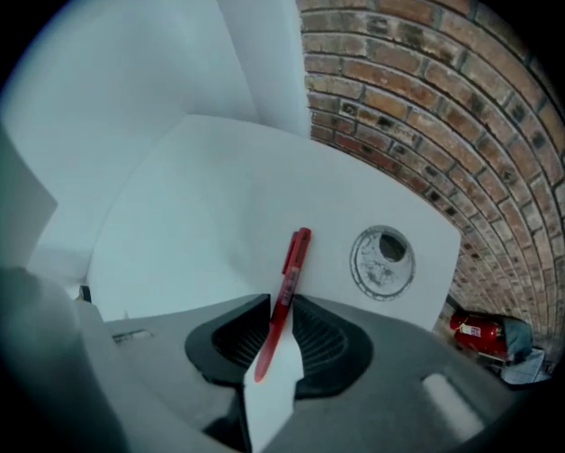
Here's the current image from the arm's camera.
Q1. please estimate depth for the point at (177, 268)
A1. ~13 cm

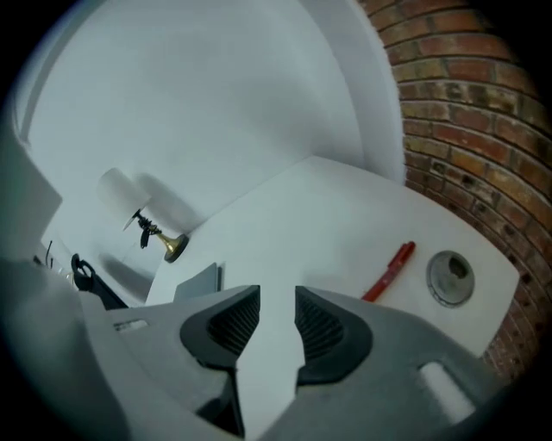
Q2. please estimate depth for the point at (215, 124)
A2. ~34 cm

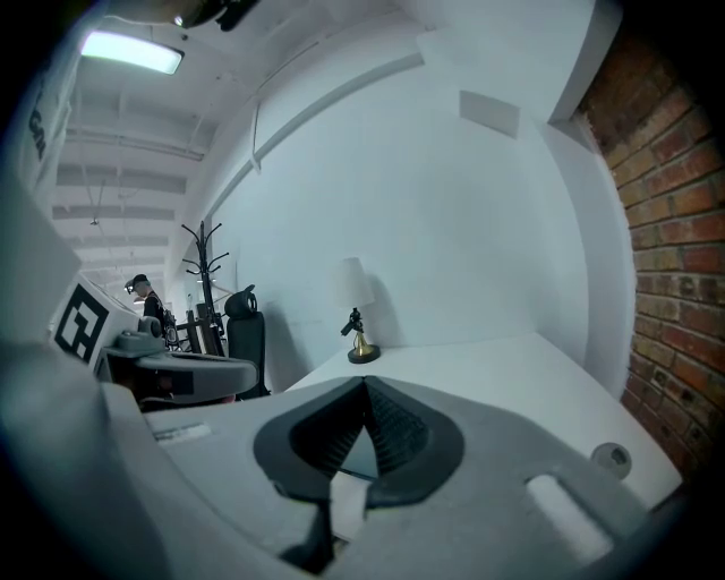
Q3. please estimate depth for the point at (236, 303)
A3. ~85 cm

